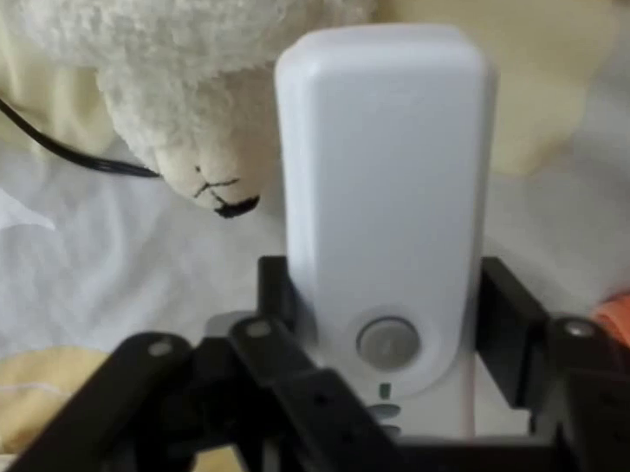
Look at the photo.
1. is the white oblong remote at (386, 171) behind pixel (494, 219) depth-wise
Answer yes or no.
No
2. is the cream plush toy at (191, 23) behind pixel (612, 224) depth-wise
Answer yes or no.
No
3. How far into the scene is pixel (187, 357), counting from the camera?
11.5 centimeters
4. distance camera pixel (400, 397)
15.8 centimeters
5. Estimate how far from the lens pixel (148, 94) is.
17.7 centimeters
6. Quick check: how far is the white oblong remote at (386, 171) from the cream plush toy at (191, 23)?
6.1 centimeters
